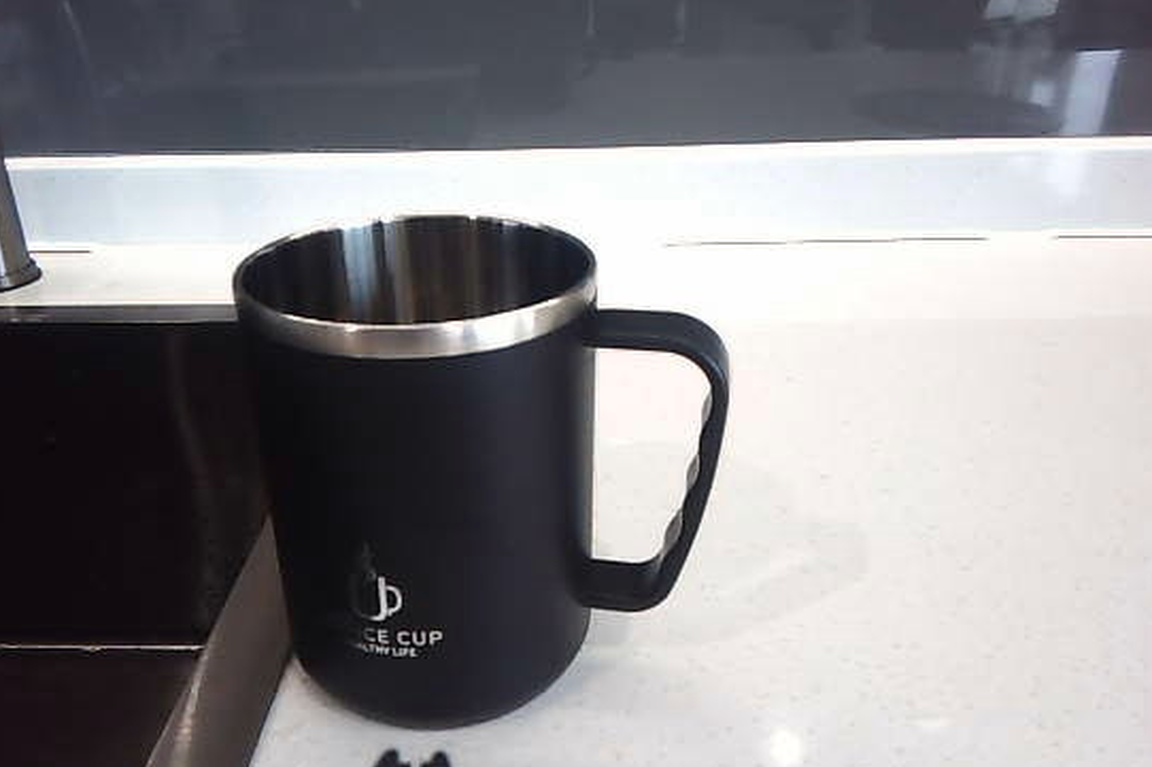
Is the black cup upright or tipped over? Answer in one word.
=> Upright
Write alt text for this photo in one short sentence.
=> A black mug with a shiny metal rim stands on a pale speckled counter beside a dark sink.
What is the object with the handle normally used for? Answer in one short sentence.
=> It is normally used for holding and drinking beverages.
I need the width of the mug near x=424, y=472. [cm] A rough figure will do.
=> 11 centimeters
